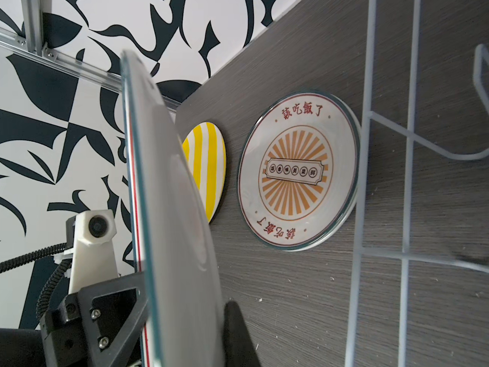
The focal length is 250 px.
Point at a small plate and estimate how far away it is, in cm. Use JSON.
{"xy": [298, 162], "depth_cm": 35.0}
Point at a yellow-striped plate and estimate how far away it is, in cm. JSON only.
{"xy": [203, 145], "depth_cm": 60.3}
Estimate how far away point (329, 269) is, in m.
0.295
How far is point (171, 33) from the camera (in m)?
0.588
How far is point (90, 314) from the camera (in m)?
0.207
